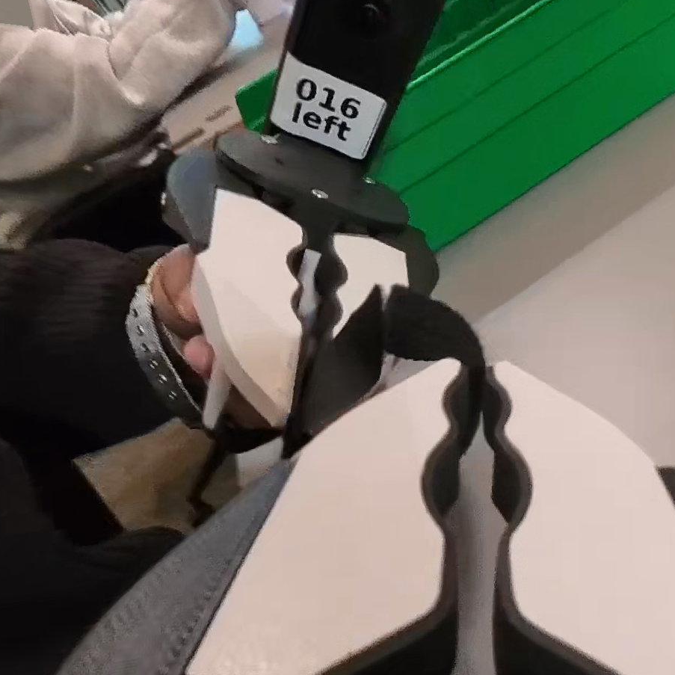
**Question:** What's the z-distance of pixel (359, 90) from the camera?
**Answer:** 24.2 cm.

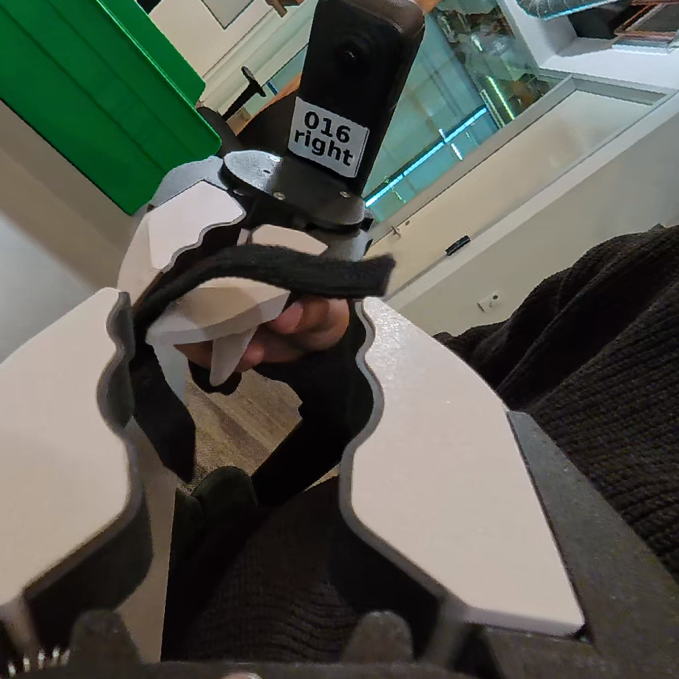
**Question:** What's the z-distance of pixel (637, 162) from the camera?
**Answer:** 314.8 cm.

